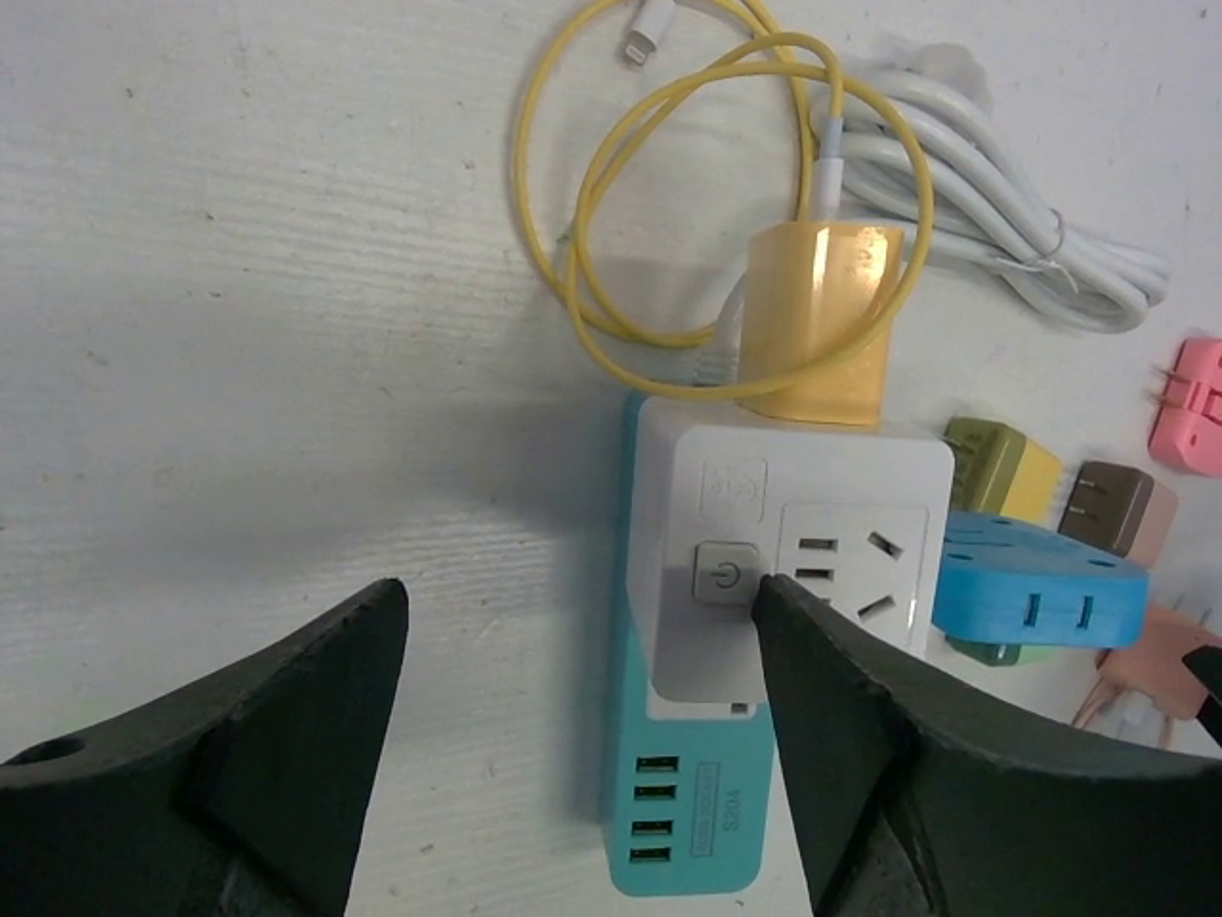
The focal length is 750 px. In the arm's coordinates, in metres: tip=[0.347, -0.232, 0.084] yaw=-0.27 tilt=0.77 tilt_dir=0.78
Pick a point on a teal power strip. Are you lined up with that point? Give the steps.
Teal power strip: pixel (684, 782)
Going straight down, the gripper lands at: (481, 505)
Error right in the picture ≈ 0.052 m
Error up in the picture ≈ -0.087 m
Picture right, in the arm's axes = (cos(yaw), sin(yaw)) = (cos(-0.27), sin(-0.27)) = (0.964, -0.267)
Picture up, in the arm's axes = (-sin(yaw), cos(yaw)) = (0.267, 0.964)
Move = error right * picture right + error up * picture up = 0.052 * (0.964, -0.267) + (-0.087) * (0.267, 0.964) = (0.027, -0.098) m
New position = tip + move = (0.347, -0.232) + (0.027, -0.098) = (0.374, -0.330) m
Length of the move = sqrt(0.027^2 + (-0.098)^2) = 0.102 m
Lined up (within 0.02 m)? 0.102 >= 0.02, so no
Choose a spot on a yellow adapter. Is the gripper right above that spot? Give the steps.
Yellow adapter: pixel (821, 277)
Going straight down, the gripper lands at: (481, 505)
Error right in the picture ≈ 0.055 m
Error up in the picture ≈ 0.061 m
Picture right, in the arm's axes = (cos(yaw), sin(yaw)) = (cos(-0.27), sin(-0.27)) = (0.964, -0.267)
Picture up, in the arm's axes = (-sin(yaw), cos(yaw)) = (0.267, 0.964)
Move = error right * picture right + error up * picture up = 0.055 * (0.964, -0.267) + 0.061 * (0.267, 0.964) = (0.069, 0.044) m
New position = tip + move = (0.347, -0.232) + (0.069, 0.044) = (0.416, -0.188) m
Length of the move = sqrt(0.069^2 + 0.044^2) = 0.082 m
Lined up (within 0.02 m)? 0.082 >= 0.02, so no
